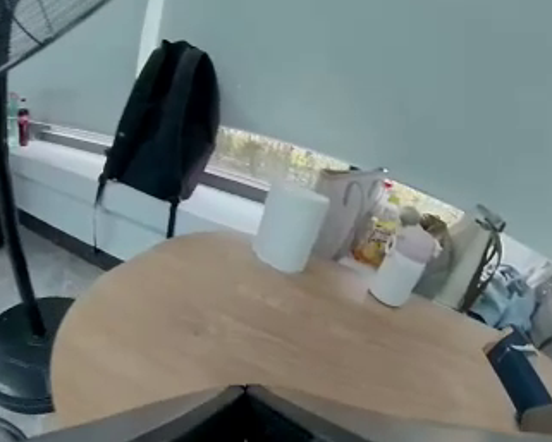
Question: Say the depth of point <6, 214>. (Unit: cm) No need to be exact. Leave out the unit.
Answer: 36

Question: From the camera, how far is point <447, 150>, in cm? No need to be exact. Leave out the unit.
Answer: 72

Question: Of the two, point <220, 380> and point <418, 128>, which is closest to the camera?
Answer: point <220, 380>

